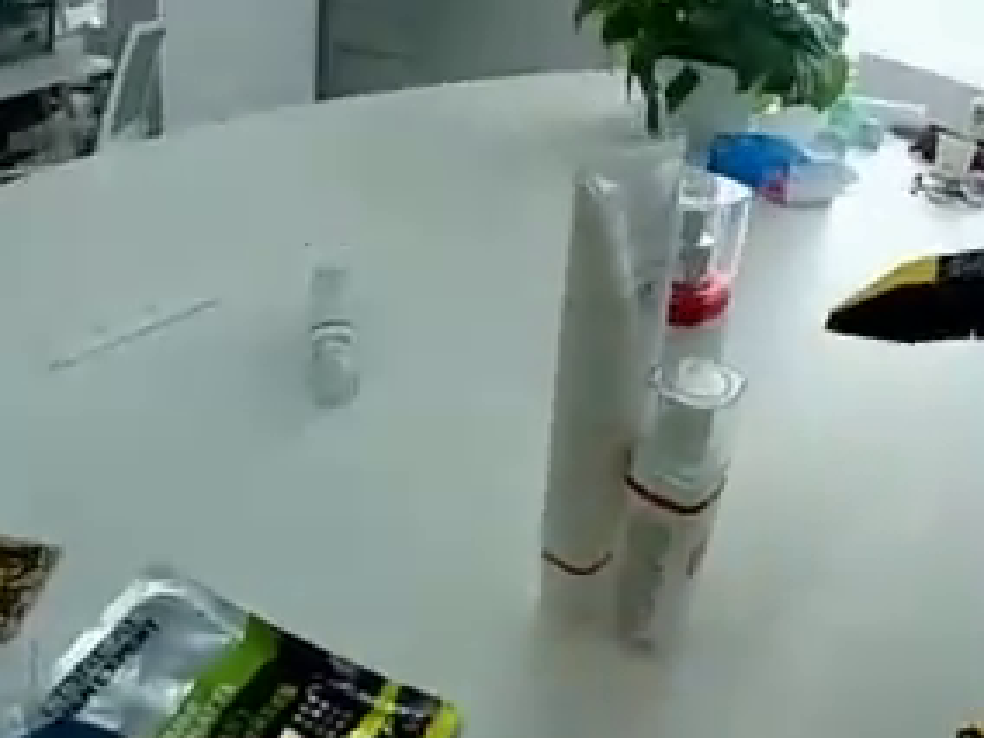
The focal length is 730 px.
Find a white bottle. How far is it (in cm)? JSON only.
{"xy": [677, 469], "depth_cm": 23.4}
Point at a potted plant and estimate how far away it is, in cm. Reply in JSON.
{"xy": [725, 36], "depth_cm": 87.8}
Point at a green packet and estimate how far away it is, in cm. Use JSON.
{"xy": [178, 670], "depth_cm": 24.0}
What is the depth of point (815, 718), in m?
0.26
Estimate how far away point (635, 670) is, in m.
0.28
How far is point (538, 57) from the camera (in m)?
2.86
